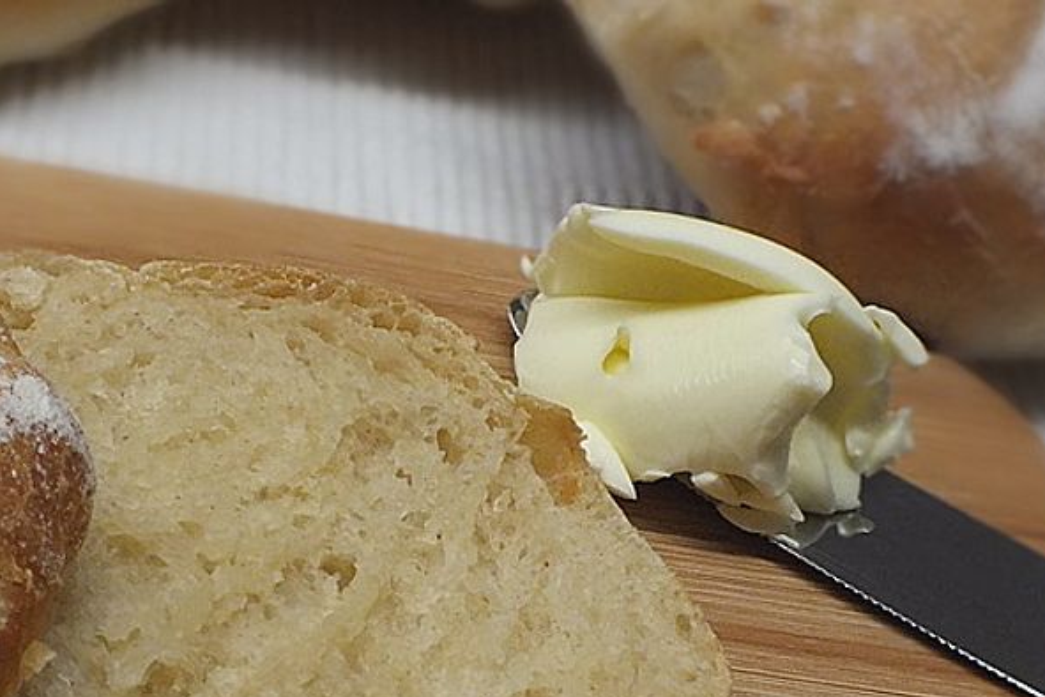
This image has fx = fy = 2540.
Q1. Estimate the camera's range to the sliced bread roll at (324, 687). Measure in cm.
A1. About 24.6 centimeters

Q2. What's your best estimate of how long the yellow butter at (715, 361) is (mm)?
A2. About 47 millimeters

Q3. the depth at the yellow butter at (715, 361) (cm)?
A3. About 28.1 centimeters

